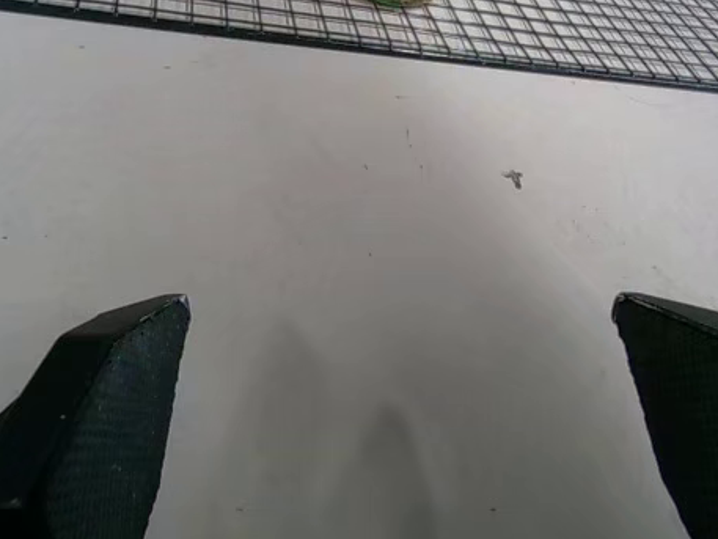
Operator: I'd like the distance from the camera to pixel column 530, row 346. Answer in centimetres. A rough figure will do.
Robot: 15 centimetres
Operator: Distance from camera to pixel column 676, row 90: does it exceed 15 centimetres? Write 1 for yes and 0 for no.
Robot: 1
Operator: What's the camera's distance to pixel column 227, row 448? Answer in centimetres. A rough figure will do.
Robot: 12 centimetres
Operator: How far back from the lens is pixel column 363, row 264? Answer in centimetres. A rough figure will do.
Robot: 16 centimetres
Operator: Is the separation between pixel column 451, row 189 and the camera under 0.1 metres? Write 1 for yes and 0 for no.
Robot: 0
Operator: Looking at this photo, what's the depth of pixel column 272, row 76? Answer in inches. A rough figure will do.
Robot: 8 inches
